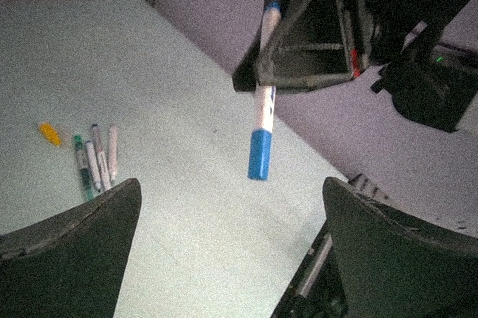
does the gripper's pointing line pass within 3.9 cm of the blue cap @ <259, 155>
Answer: yes
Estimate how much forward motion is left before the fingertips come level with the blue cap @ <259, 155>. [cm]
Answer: Roughly 3.1 cm ahead of the tips.
